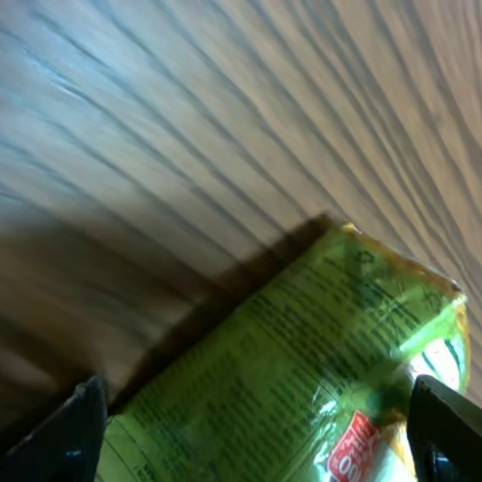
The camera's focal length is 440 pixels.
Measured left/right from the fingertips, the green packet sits 0.005 metres right.
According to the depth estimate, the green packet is 0.092 metres from the camera.
